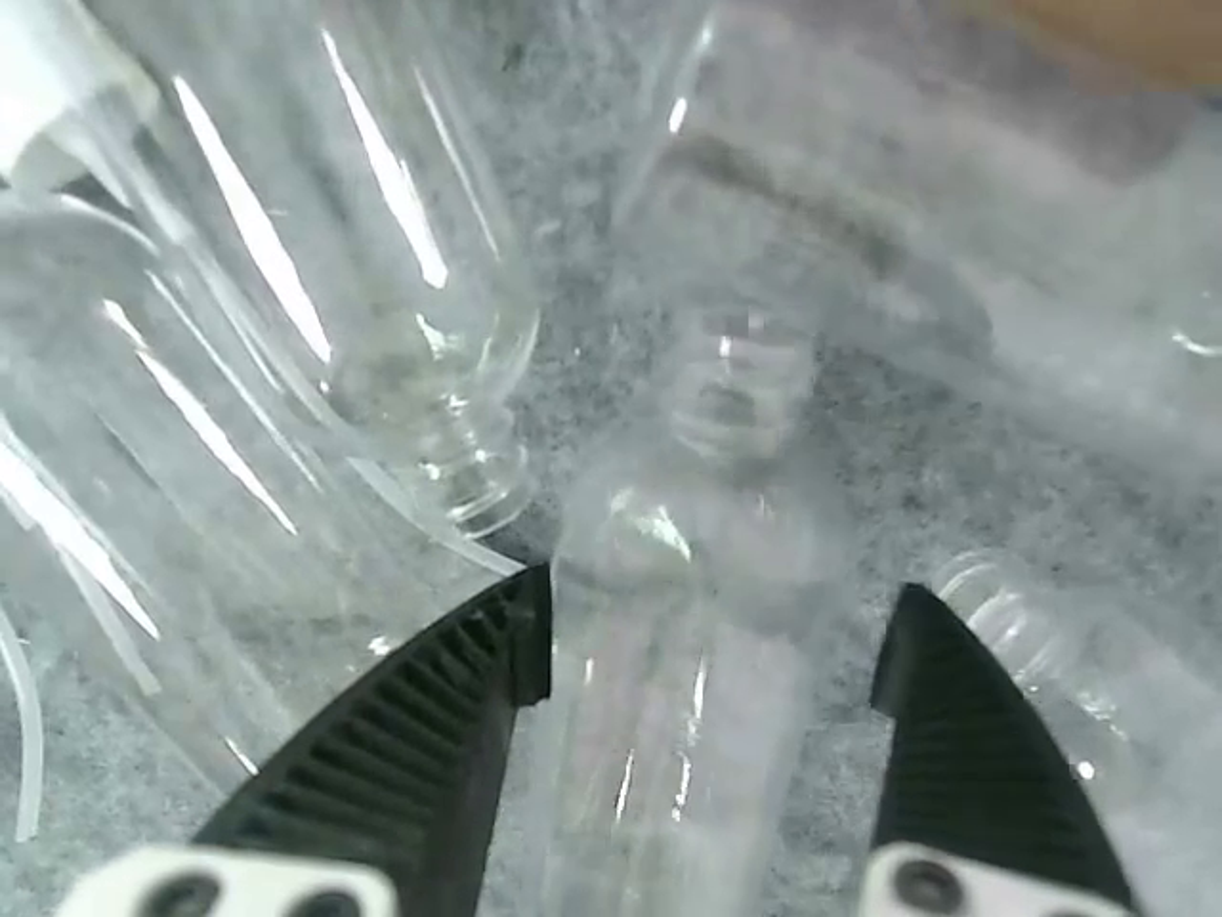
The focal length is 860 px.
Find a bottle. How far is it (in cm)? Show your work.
Pixel: (312, 191)
Edges: (193, 310), (491, 183)
Size in the image = √((491 - 193)² + (310 - 183)²) = 324 px
Real size ≈ 5.1 cm
Depth = focal length × real size / size in the image = 860 × 5.1 / 324 = 13.5 cm
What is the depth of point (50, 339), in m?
0.14
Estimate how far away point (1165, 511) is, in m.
0.15
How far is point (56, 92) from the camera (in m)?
0.11
